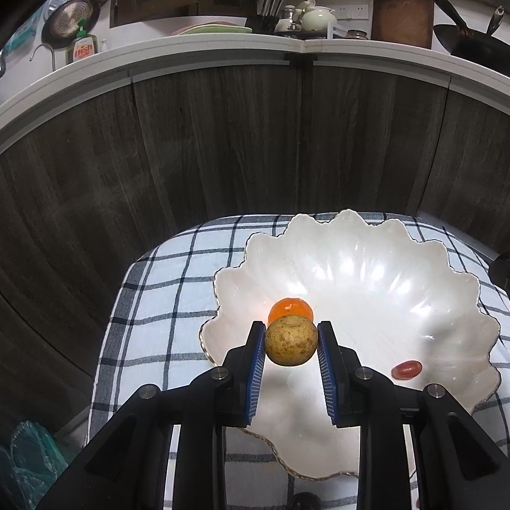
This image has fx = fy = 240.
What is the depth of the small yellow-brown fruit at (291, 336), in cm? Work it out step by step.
True size ≈ 2.4 cm
Edges: (291, 314), (291, 365)
Size in the image = 365 - 314 = 51 px
Depth = focal length · true size / size in the image = 240 · 2.4 / 51 = 11.3 cm
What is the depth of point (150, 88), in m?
0.279
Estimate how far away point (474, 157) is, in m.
0.355
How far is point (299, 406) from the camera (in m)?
0.188
